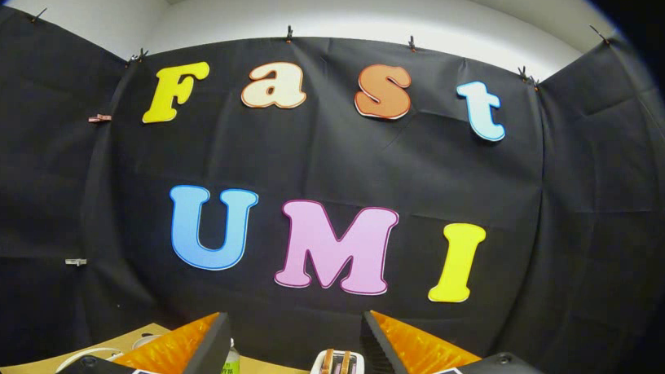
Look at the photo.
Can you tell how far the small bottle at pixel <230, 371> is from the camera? 449 millimeters
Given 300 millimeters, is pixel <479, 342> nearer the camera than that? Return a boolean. false
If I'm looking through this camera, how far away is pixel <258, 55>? 960 millimeters
